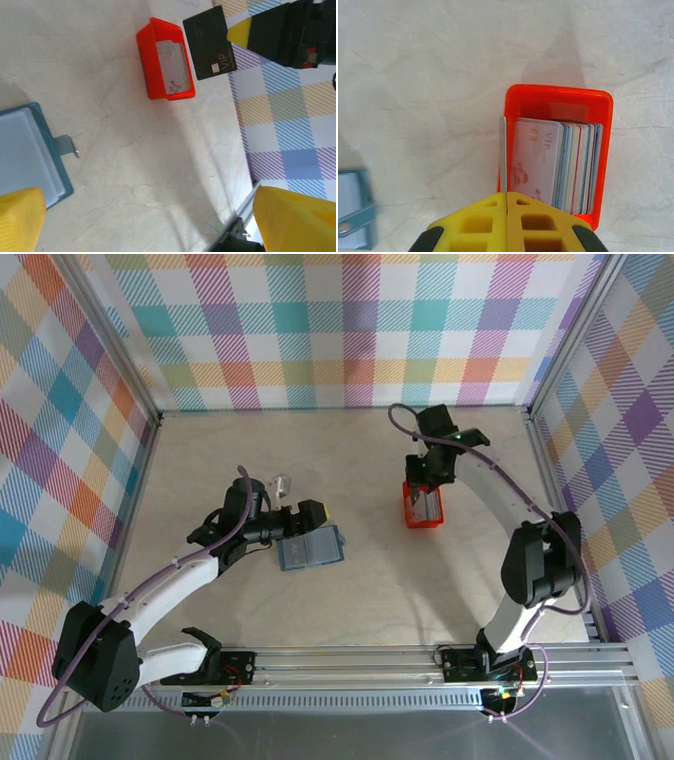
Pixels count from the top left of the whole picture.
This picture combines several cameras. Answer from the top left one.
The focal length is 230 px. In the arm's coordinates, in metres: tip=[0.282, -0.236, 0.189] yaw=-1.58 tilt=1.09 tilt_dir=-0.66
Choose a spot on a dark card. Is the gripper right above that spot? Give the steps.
Dark card: pixel (209, 42)
Going straight down, the gripper lands at: (0, 195)
Gap right in the image ≈ 0.171 m
Gap up in the image ≈ 0.189 m
Image right, in the arm's axes = (cos(yaw), sin(yaw)) = (cos(-1.58), sin(-1.58)) = (-0.009, -1.000)
Image up, in the arm's axes = (-sin(yaw), cos(yaw)) = (1.000, -0.009)
Move = gap right × image right + gap up × image up = 0.171 × (-0.009, -1.000) + 0.189 × (1.000, -0.009) = (0.187, -0.173) m
New position = tip + move = (0.282, -0.236) + (0.187, -0.173) = (0.469, -0.409) m
Length of the move = √(0.187² + (-0.173)²) = 0.255 m
Lined up (within 0.02 m)? 0.255 ≥ 0.02, so no
